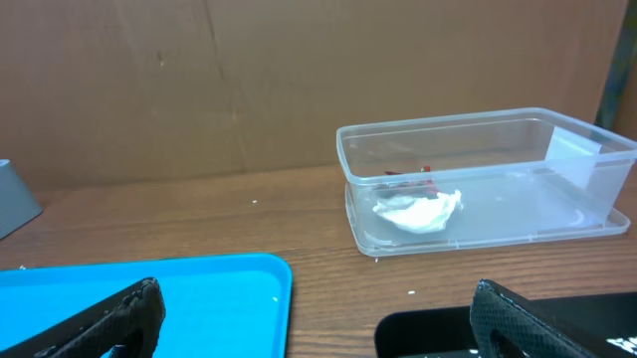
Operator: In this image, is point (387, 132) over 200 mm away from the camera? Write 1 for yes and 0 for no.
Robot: 1
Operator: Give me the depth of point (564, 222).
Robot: approx. 370 mm
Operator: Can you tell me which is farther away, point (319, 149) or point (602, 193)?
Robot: point (319, 149)
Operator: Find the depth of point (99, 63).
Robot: approx. 553 mm
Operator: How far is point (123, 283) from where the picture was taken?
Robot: approx. 385 mm
